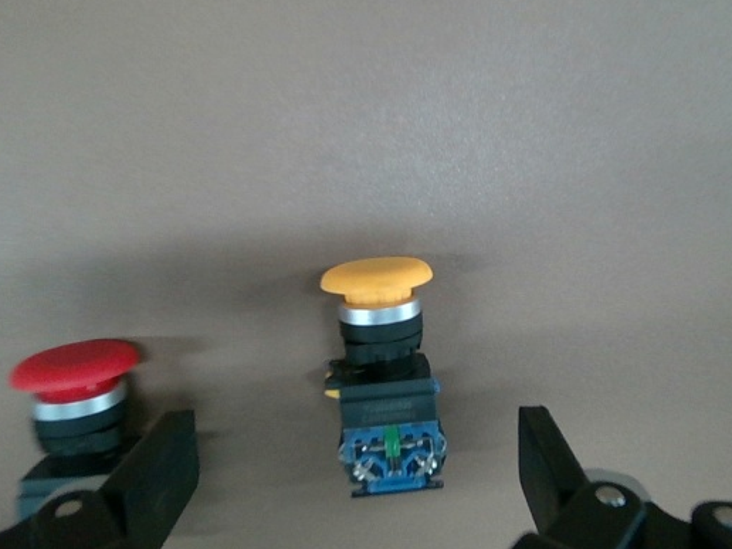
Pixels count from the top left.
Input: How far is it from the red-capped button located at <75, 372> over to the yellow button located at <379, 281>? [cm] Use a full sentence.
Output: The actual distance between the red-capped button located at <75, 372> and the yellow button located at <379, 281> is close to 10.9 centimeters.
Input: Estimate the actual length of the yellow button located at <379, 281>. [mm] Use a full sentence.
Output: The span of the yellow button located at <379, 281> along its longest direction is 37 millimeters.
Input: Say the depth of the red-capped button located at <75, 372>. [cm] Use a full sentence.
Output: The estimated depth of the red-capped button located at <75, 372> from the camera is 18.8 centimeters.
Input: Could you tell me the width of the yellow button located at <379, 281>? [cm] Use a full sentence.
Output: Side to side, the width of the yellow button located at <379, 281> is about 1.8 centimeters.
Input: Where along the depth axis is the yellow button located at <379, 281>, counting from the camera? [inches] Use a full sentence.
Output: The yellow button located at <379, 281> appears at a camera distance of 7.6 inches.
